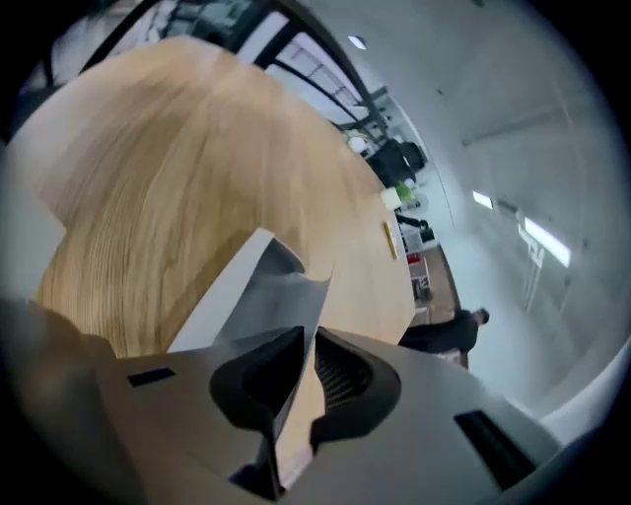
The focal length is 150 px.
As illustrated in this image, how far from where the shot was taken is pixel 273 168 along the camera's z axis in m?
0.177

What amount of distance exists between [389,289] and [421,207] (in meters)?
5.136

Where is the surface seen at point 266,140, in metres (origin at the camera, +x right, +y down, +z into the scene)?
(-0.068, -0.164, 0.180)

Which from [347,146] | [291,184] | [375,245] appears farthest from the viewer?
[347,146]

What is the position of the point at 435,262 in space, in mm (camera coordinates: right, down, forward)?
(3647, 273, 3778)

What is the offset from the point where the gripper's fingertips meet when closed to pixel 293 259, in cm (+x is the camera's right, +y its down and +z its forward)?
(-1.5, -4.6, 5.3)

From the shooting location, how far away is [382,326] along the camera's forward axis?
30.3 cm

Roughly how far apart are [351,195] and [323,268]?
23.7cm

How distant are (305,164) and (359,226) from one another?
0.180 metres

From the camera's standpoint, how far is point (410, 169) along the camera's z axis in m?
1.170

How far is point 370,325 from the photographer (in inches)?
10.27

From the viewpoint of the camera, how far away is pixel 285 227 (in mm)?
168

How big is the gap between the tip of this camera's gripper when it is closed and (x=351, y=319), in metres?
0.140

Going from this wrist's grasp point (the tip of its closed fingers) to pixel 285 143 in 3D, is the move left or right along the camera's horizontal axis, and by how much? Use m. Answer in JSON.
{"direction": "left", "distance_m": 0.040}

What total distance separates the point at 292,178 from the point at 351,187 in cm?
22.4

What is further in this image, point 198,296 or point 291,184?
point 291,184

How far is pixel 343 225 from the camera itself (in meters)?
0.275

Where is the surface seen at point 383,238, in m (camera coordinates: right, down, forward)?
(0.227, -0.051, 0.466)

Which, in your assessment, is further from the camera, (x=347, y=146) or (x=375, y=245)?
(x=347, y=146)

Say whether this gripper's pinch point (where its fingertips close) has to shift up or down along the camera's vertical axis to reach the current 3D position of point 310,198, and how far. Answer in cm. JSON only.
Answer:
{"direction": "up", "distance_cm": 13.6}

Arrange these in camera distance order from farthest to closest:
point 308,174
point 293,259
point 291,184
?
point 308,174 > point 291,184 > point 293,259

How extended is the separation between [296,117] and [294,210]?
27.0cm

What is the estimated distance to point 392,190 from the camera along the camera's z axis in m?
0.610

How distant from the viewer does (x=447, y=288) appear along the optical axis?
2908 millimetres

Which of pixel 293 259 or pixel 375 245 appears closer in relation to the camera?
pixel 293 259

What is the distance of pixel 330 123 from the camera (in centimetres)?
46.6
